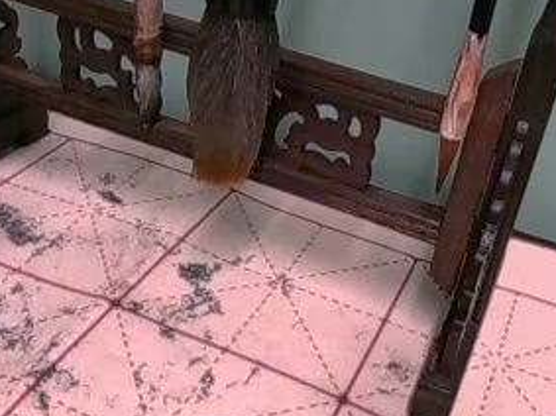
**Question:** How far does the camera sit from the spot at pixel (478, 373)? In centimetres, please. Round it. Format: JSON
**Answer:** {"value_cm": 30}

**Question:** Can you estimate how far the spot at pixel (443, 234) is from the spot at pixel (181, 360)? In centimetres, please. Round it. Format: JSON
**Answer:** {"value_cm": 11}

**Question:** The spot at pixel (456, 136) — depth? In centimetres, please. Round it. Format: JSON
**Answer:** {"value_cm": 25}

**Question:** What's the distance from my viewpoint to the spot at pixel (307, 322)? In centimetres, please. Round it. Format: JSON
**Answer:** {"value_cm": 32}

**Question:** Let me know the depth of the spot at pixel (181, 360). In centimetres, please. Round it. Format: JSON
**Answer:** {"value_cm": 30}

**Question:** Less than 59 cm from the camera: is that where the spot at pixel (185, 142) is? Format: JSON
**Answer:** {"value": true}

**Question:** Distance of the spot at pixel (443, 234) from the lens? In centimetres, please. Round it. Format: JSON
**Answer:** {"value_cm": 28}

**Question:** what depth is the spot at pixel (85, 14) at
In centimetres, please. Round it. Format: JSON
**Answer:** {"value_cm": 31}

